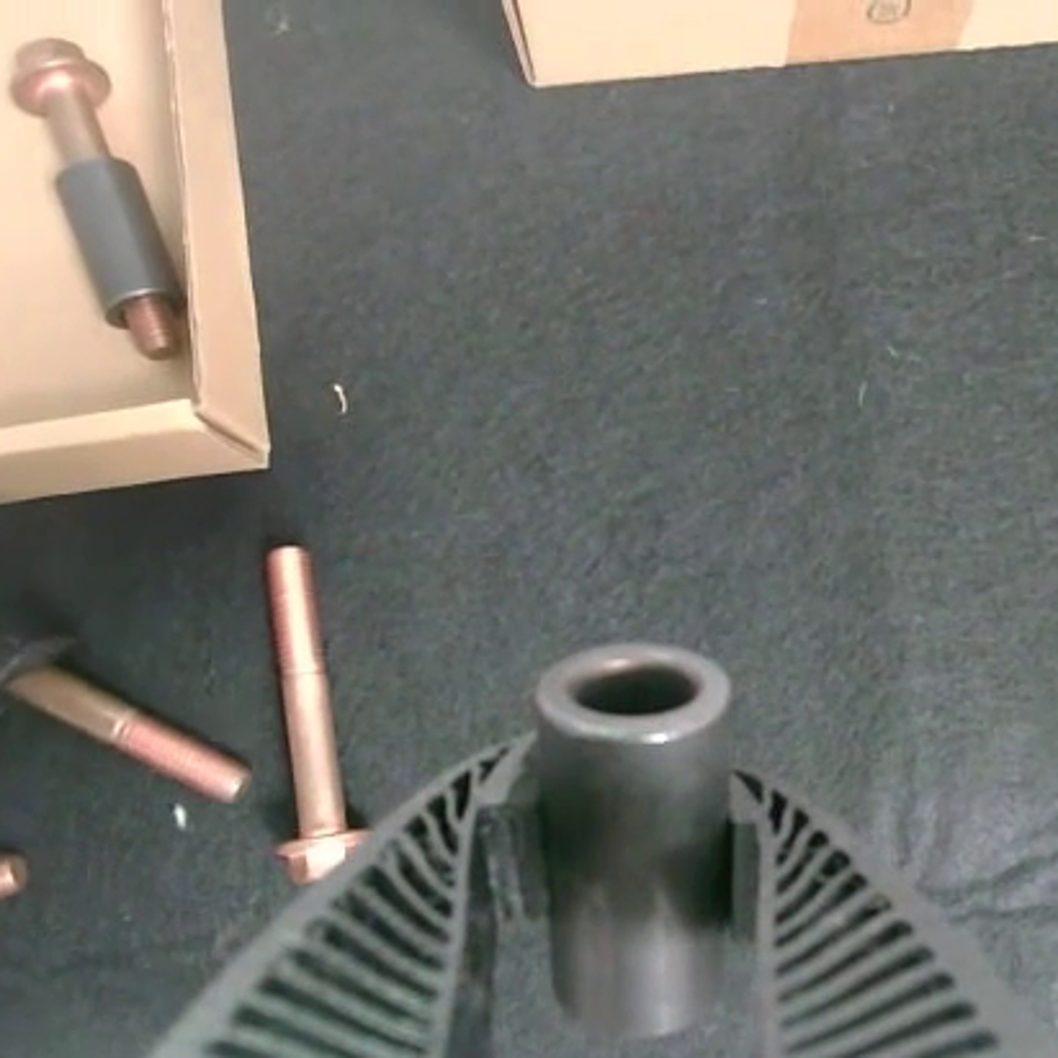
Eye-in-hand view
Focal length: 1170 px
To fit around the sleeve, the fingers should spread 2.1 cm.
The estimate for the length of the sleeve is 4.3 cm.
